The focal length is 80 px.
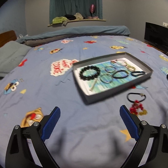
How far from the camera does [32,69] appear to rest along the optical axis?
0.386m

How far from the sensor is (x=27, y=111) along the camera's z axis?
0.198m

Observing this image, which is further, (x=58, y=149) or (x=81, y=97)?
(x=81, y=97)

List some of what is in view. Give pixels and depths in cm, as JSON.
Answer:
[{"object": "tray", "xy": [114, 90], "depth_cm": 20.4}]

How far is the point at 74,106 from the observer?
0.682 ft

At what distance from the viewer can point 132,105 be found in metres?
0.181

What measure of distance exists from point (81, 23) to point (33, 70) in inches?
81.95

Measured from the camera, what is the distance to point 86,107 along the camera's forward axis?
202 mm

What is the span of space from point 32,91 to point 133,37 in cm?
239.1

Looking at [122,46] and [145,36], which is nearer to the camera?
[122,46]

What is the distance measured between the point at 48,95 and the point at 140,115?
0.917ft

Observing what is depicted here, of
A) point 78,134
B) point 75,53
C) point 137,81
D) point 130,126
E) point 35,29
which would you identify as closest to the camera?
point 130,126

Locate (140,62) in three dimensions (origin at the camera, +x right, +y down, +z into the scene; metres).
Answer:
(0.258, -0.104, 0.293)

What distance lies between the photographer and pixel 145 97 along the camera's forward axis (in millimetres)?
186

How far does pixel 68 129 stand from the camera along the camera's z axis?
0.155 meters

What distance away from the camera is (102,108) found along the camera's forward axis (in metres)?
0.192

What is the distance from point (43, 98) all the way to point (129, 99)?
26.5 cm

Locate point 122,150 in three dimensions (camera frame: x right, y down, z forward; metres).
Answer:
(0.073, 0.134, 0.103)
